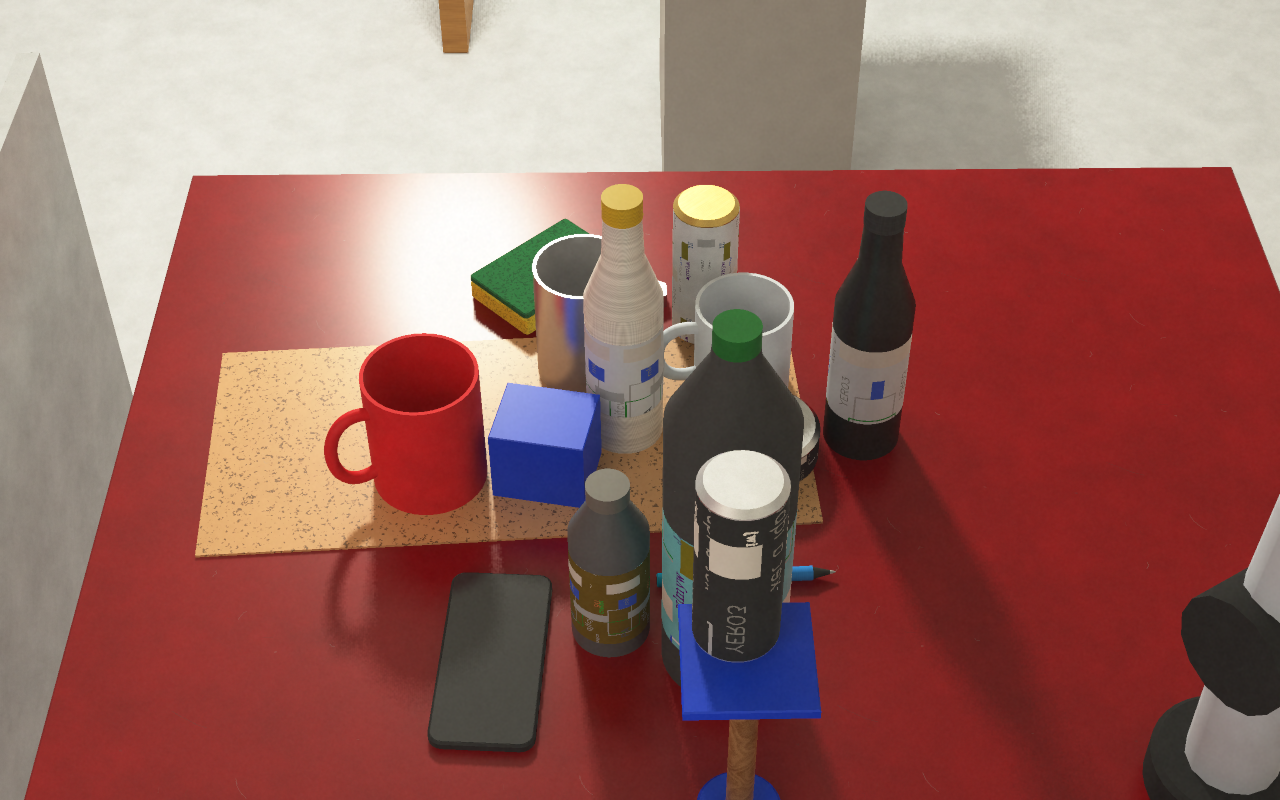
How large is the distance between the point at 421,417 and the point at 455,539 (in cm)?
10.9

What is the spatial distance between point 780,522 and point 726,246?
48.5cm

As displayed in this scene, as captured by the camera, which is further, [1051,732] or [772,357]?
[772,357]

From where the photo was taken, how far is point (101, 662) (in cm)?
131.2

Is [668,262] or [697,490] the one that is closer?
[697,490]

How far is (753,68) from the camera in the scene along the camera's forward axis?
9.114ft

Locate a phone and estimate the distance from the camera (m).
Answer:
(491, 663), 1.300 m

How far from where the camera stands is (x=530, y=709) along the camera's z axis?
1271mm

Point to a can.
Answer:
[701,245]

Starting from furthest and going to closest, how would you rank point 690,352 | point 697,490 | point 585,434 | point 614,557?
point 690,352 → point 585,434 → point 614,557 → point 697,490

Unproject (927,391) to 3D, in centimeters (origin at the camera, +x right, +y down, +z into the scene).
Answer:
(23.4, -0.7, 150.6)

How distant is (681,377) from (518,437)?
0.170 metres

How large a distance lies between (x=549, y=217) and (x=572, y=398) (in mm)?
312

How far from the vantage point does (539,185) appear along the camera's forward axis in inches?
67.08

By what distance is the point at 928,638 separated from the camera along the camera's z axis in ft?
4.345

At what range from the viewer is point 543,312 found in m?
1.453

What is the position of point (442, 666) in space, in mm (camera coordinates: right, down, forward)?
(-138, 187, 1298)

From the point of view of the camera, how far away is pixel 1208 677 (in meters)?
1.126

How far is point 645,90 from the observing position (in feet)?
10.681
